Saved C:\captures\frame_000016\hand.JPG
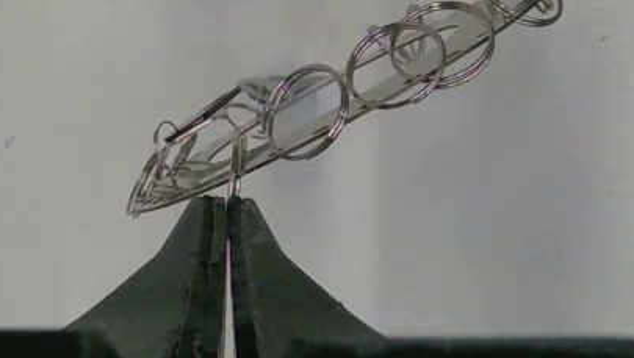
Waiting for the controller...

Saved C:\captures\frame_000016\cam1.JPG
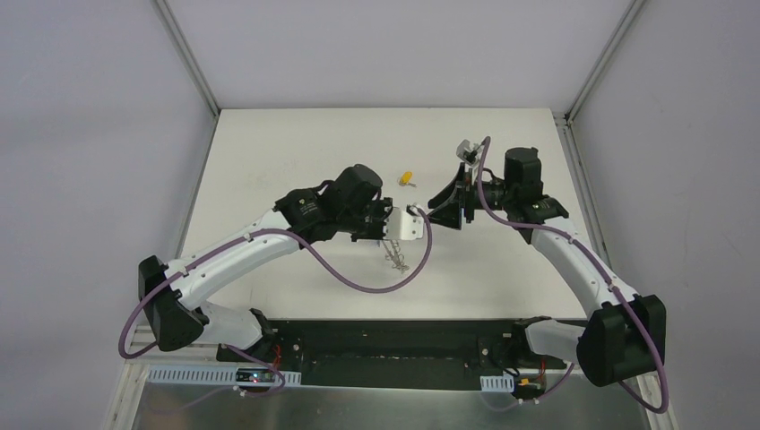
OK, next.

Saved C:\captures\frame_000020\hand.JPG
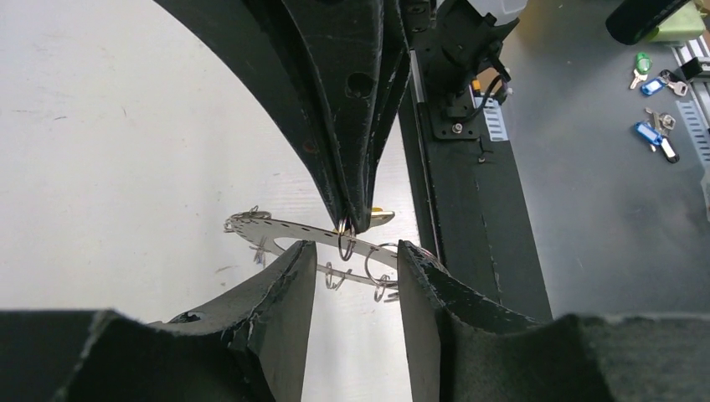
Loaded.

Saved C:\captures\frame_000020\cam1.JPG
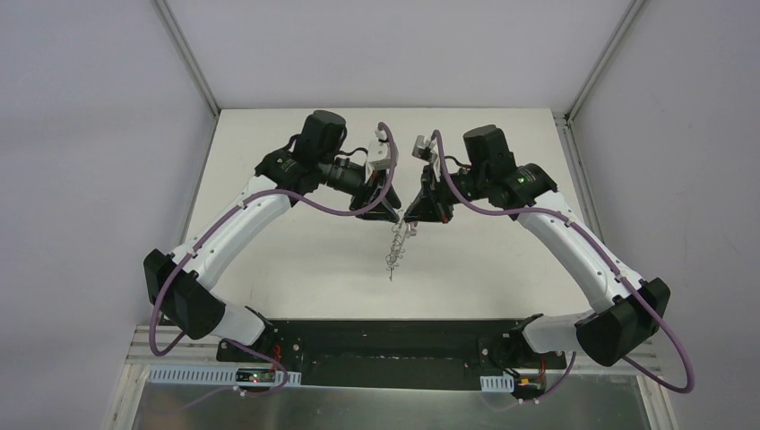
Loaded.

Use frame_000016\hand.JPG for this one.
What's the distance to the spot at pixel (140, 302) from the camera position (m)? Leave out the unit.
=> 0.086
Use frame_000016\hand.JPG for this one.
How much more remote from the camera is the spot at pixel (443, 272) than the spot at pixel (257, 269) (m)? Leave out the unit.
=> 0.253
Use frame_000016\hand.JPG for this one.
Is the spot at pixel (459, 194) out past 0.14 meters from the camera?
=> yep
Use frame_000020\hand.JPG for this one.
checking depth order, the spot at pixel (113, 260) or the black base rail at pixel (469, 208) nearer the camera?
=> spot at pixel (113, 260)
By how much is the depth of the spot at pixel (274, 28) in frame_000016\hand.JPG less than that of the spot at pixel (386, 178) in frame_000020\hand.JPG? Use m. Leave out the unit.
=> 0.132
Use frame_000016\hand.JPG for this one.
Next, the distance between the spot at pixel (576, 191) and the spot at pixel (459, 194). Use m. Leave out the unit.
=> 0.051
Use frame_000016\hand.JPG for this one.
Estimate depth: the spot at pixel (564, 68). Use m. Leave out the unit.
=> 0.302
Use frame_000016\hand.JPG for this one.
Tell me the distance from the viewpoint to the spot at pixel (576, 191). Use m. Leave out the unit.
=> 0.318
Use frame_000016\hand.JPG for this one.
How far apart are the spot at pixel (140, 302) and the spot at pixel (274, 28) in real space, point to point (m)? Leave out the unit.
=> 0.269
